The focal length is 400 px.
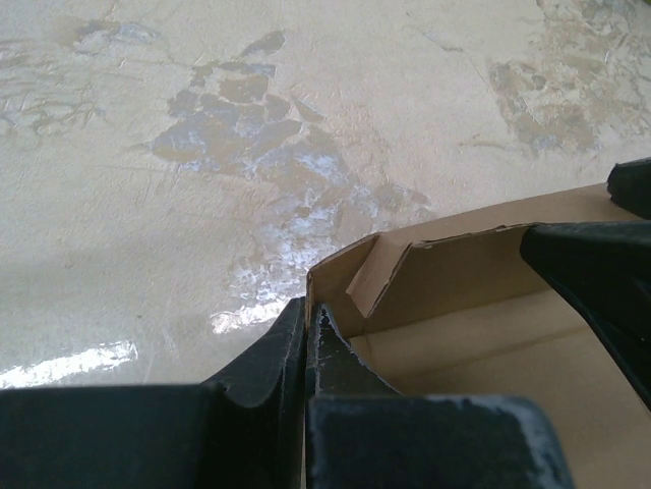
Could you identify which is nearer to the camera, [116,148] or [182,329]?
[182,329]

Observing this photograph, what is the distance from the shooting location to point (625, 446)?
176mm

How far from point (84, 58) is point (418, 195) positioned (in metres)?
0.20

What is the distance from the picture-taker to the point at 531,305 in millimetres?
202

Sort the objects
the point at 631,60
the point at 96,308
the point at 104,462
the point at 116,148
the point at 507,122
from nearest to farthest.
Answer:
the point at 104,462, the point at 96,308, the point at 116,148, the point at 507,122, the point at 631,60

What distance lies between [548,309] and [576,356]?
25 millimetres

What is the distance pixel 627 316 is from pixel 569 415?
105mm

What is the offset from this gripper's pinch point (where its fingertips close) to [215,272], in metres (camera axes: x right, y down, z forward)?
(-0.049, -0.012, 0.045)

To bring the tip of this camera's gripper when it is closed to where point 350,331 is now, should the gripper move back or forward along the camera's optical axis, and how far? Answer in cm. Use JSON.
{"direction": "forward", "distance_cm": 3.6}

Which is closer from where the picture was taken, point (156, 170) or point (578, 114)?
point (156, 170)

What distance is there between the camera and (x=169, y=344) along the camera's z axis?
0.18 meters

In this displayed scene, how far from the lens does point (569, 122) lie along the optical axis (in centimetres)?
28.4

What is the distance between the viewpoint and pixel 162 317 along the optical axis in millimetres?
181

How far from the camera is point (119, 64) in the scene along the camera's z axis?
218mm

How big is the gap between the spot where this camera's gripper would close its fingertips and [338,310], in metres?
0.01

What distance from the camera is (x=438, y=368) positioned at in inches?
7.56

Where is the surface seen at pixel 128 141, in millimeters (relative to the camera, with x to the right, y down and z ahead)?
(-106, -55, 205)

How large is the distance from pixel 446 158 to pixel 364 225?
0.07 metres

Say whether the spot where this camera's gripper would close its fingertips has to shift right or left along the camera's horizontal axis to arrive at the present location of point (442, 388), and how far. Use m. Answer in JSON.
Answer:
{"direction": "right", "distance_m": 0.061}

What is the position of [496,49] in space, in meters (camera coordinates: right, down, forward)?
(0.123, -0.147, 0.292)

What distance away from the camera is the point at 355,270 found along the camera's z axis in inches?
5.56

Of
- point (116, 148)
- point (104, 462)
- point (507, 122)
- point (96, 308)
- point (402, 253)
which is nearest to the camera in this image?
point (104, 462)

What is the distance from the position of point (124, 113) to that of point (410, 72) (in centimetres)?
17.8

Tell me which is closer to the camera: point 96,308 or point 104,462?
point 104,462

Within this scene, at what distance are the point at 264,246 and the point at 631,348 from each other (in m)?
0.15

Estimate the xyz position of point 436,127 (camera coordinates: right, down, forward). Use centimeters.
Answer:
(6.7, -7.7, 25.4)

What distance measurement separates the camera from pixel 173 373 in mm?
174
